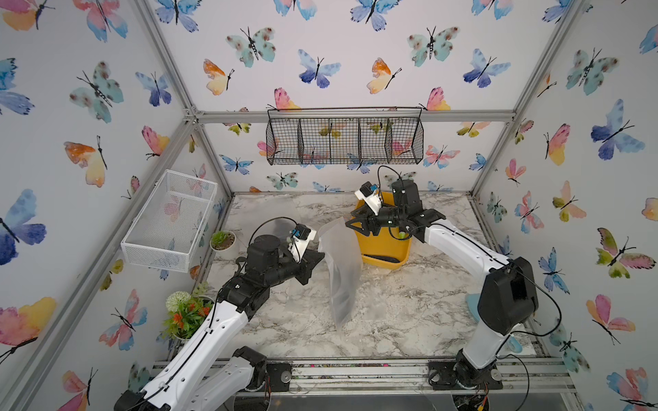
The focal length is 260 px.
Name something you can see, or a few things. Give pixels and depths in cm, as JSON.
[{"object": "small white potted succulent", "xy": [221, 243], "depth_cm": 94.7}, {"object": "aluminium front rail", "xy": [400, 377], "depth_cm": 76.4}, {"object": "eggplant in tray front", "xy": [388, 259], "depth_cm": 96.1}]
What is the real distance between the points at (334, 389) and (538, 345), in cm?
67.2
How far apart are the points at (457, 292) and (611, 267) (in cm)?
40.7
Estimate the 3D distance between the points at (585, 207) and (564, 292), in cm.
25.5
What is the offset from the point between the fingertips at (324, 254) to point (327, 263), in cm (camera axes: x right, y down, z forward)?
1.1, 2.5, 0.1
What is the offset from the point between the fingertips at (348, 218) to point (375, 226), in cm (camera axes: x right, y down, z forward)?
7.5, 2.2, -7.4
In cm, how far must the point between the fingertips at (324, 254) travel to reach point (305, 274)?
11.0
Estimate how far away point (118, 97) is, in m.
0.68
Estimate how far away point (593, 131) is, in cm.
67.8
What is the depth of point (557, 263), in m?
0.80
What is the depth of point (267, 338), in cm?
82.7
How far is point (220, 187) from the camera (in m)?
1.20
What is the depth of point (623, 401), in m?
0.60
